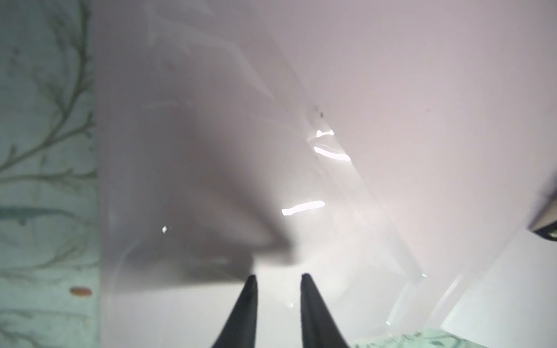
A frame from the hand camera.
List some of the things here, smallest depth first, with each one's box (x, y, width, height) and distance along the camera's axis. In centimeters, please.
- clear plastic bag: [100, 1, 325, 346]; 8.2 cm
- small brown oval object: [69, 286, 23, 11]; 8.6 cm

